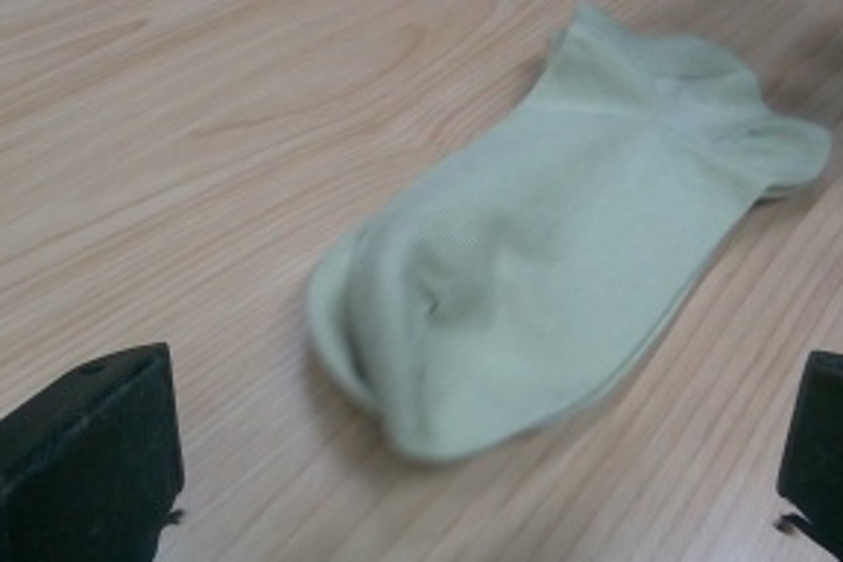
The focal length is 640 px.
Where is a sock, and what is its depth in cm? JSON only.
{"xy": [563, 247], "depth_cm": 17.9}
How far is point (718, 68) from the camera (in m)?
0.228
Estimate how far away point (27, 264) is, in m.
0.157
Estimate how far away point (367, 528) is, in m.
0.133
